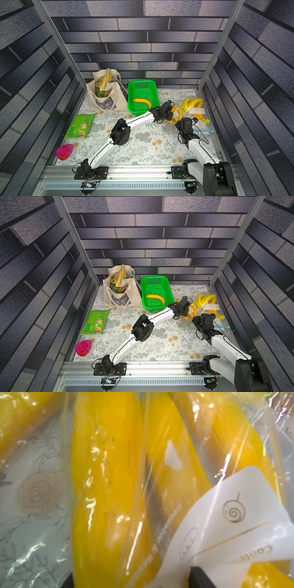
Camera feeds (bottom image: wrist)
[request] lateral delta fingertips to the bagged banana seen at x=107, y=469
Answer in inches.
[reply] 0.5 inches left, approximately.
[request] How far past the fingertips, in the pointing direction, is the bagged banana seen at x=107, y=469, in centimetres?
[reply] That'd be 1.5 centimetres.
